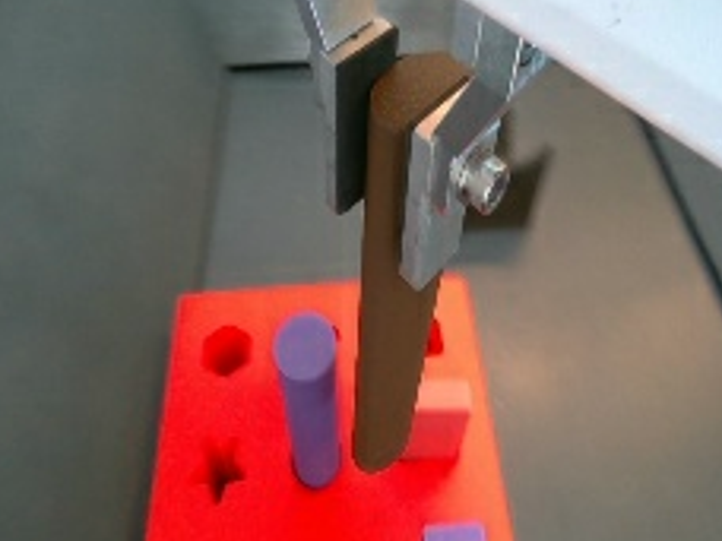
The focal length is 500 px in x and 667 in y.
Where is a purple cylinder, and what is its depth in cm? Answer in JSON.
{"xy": [305, 349], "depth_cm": 25.4}
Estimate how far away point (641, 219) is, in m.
0.51
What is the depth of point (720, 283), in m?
0.47
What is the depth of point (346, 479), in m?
0.33
